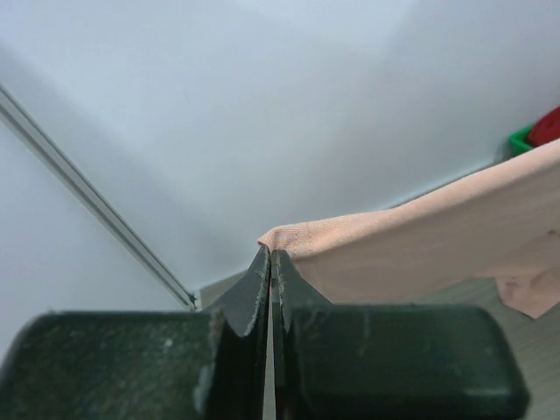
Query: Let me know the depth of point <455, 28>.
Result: 26.6 in
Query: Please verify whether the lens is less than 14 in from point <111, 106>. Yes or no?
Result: no
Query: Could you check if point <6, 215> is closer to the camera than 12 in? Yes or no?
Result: no
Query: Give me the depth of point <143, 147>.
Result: 26.2 in
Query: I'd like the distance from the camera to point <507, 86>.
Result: 31.0 in
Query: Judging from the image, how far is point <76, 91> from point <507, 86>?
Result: 35.5 in
